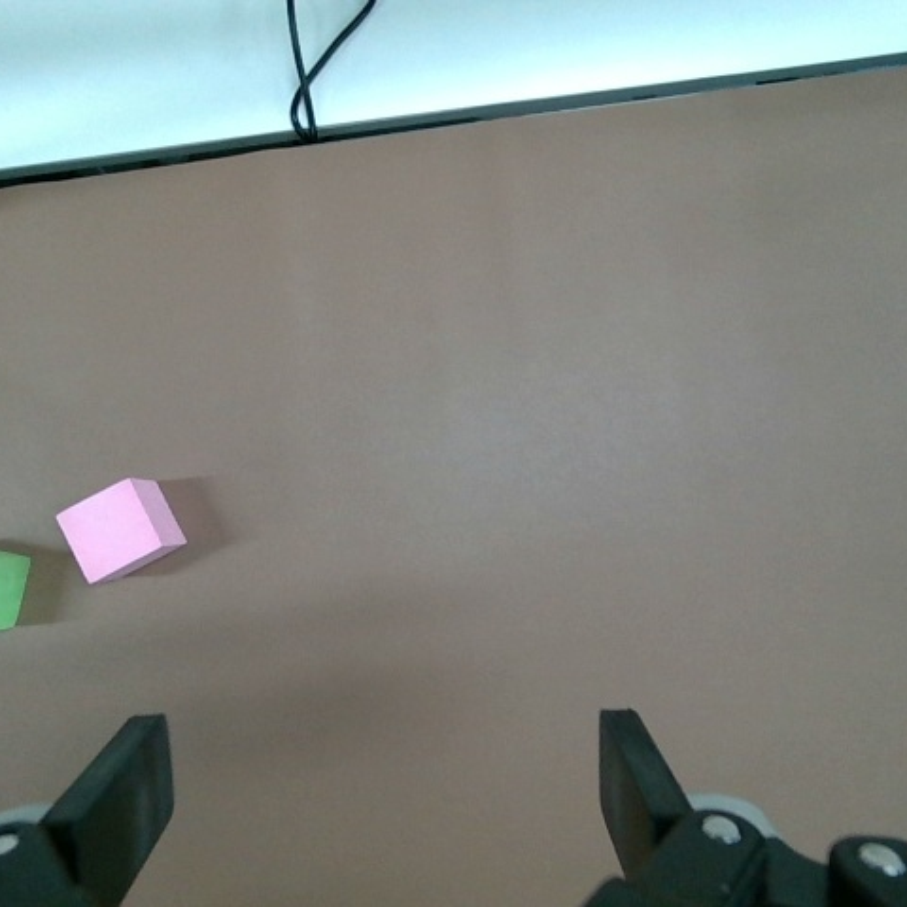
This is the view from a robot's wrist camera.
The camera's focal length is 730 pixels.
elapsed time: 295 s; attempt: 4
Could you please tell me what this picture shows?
It shows a gripper's view of a mostly empty brown surface with two coloured blocks off to the left.

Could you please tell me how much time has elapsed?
The elapsed time is 295 s.

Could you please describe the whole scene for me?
A plain brown surface fills most of the view, with a pink block and a partly visible green block near the left edge. Two dark gripper fingers reach in from the bottom corners. Along the top, beyond the dark edge of the surface, there is a bright pale area with a looped black cable.

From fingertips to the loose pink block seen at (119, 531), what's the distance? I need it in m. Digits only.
0.448

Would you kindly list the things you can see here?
Pink block, green block, black cable, dark gripper fingers, brown surface.

